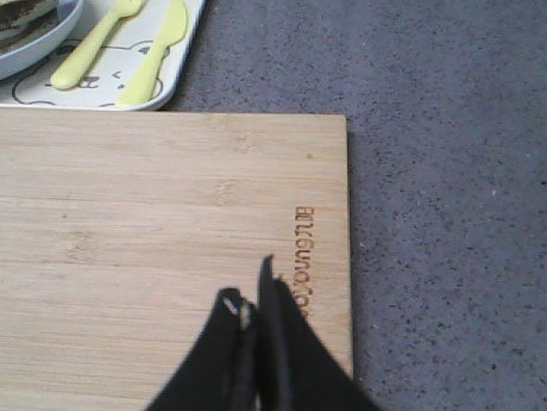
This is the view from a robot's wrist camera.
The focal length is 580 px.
The surface at (497,105) has a depth from the camera of 414 mm.
The z-distance from the camera to the surface at (482,334) is 292 mm.
Of the surface at (139,222) and the surface at (61,56), the more distant from the viewpoint is the surface at (61,56).
Looking through the camera, the surface at (305,63) is about 456 mm away.
Between the surface at (88,206) and the surface at (404,343), the one that comes first in depth is the surface at (404,343).
